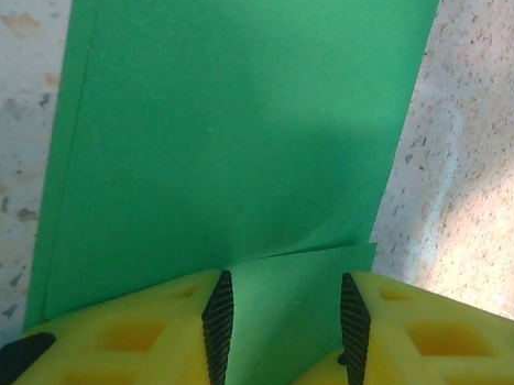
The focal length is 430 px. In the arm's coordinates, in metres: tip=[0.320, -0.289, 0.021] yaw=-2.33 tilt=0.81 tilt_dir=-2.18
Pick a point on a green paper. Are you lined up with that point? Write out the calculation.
Green paper: at (286, 294)
Going straight down, the gripper lands at: (253, 268)
Error right in the image ≈ 0.011 m
Error up in the image ≈ -0.014 m
Image right, in the arm's axes = (cos(yaw), sin(yaw)) = (cos(-2.33), sin(-2.33)) = (-0.688, -0.725)
Image up, in the arm's axes = (-sin(yaw), cos(yaw)) = (0.725, -0.688)
Move = error right · image right + error up · image up = 0.011 · (-0.688, -0.725) + (-0.014) · (0.725, -0.688) = (-0.018, 0.002) m
New position = tip + move = (0.320, -0.289) + (-0.018, 0.002) = (0.302, -0.287) m
Distance to move = √((-0.018)² + 0.002²) = 0.018 m
Lined up (within 0.02 m)? 0.018 < 0.02, so yes
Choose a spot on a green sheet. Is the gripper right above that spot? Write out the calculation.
Green sheet: at (240, 70)
Going straight down, the gripper lands at: (253, 268)
Error right in the image ≈ -0.002 m
Error up in the image ≈ 0.047 m
Image right, in the arm's axes = (cos(yaw), sin(yaw)) = (cos(-2.33), sin(-2.33)) = (-0.688, -0.725)
Image up, in the arm's axes = (-sin(yaw), cos(yaw)) = (0.725, -0.688)
Move = error right · image right + error up · image up = -0.002 · (-0.688, -0.725) + 0.047 · (0.725, -0.688) = (0.035, -0.031) m
New position = tip + move = (0.320, -0.289) + (0.035, -0.031) = (0.355, -0.320) m
Distance to move = √(0.035² + (-0.031)²) = 0.047 m
Lined up (within 0.02 m)? 0.047 ≥ 0.02, so no
